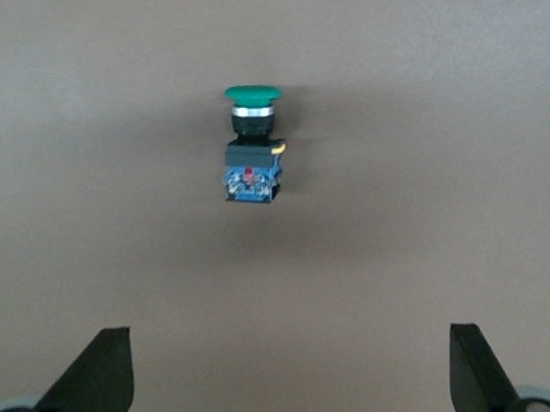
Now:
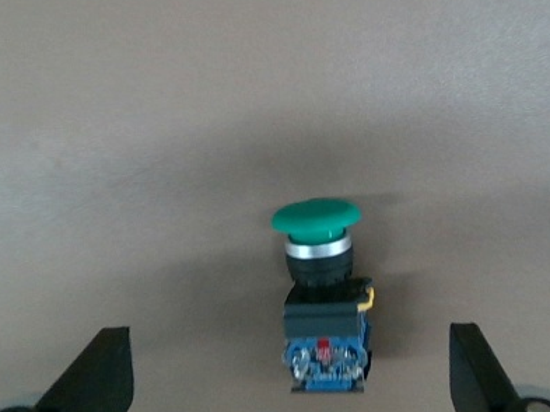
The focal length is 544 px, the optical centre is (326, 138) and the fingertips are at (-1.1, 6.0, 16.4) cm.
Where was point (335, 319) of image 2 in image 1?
[257, 156]
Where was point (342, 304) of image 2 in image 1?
[262, 147]
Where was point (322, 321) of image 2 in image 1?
[249, 157]
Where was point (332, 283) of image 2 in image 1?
[258, 134]
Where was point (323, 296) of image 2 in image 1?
[252, 141]
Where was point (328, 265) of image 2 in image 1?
[257, 122]
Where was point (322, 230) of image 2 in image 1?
[256, 99]
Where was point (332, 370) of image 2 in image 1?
[252, 188]
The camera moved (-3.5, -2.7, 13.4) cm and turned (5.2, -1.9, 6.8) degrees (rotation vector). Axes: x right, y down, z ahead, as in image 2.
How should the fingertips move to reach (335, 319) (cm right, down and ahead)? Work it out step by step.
Same point in image 1: (257, 156)
Lens distortion: small
Without the rotation = (257, 156) rotated by (-5.2, 1.9, -6.8) degrees = (280, 212)
Parallax in y = 212 - 319 = -107 px
Pixels from centre = 212 - 138 = 74 px
Depth = (focal length * move down - pixels from centre * move ahead) / parallax = (544 * (-2.7) - 74 * 13.4) / (-107) = (-1468.8 - 991.6) / (-107) = -2460.4 / (-107) = 23.0 cm
Right of the camera = (x - centre x) * depth / focal length = (335 - 326) * 23.0 / 544 = 0.4 cm
Down from the camera = (y - centre y) * depth / focal length = (319 - 138) * 23.0 / 544 = 7.7 cm
From the fingertips = (right, down, depth) - fingertips = (0.4, 7.7, 23.0) - (-1.1, 6.0, 16.4) = (1.5, 1.7, 6.6) cm
If I closed now, would that point be between the fingertips? no
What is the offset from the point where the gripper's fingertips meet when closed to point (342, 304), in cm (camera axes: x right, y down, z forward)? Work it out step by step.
Same point in image 1: (262, 147)
Lens distortion: small
Without the rotation = (262, 147) rotated by (-5.2, 1.9, -6.8) degrees = (284, 203)
Parallax in y = 203 - 304 = -101 px
Pixels from centre = 203 - 138 = 65 px
Depth = (focal length * move down - pixels from centre * move ahead) / parallax = (544 * (-2.7) - 65 * 13.4) / (-101) = (-1468.8 - 871) / (-101) = -2339.8 / (-101) = 23.2 cm
Right of the camera = (x - centre x) * depth / focal length = (342 - 326) * 23.2 / 544 = 0.7 cm
Down from the camera = (y - centre y) * depth / focal length = (304 - 138) * 23.2 / 544 = 7.1 cm
From the fingertips = (right, down, depth) - fingertips = (0.7, 7.1, 23.2) - (-1.1, 6.0, 16.4) = (1.8, 1.1, 6.8) cm
If I closed now, would that point be between the fingertips? no
